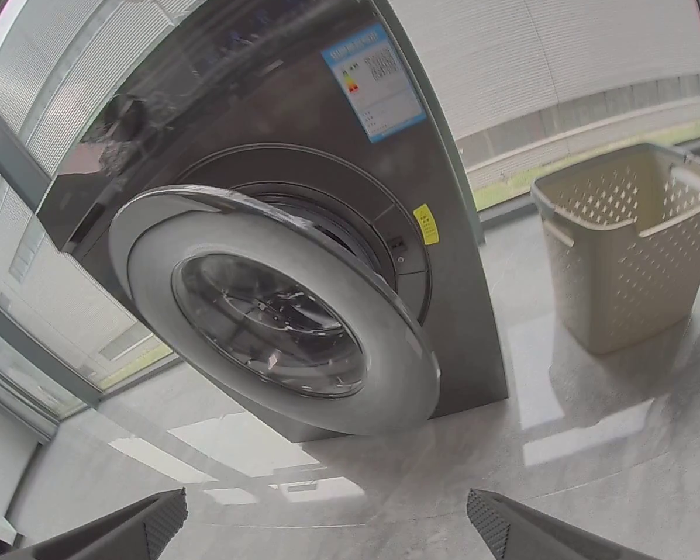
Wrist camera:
**Would you say the spot at (520, 268) sits under 400 millimeters away from the camera? (yes/no)**
No.

**Could you work out the distance between the spot at (539, 94) and the spot at (371, 508)?**
1369 millimeters.

**Check: the spot at (371, 508) nearer than 300 millimeters to camera? (yes/no)**
No.

**Which one is closer up, the spot at (578, 224) or the spot at (192, 73)?**
The spot at (192, 73).

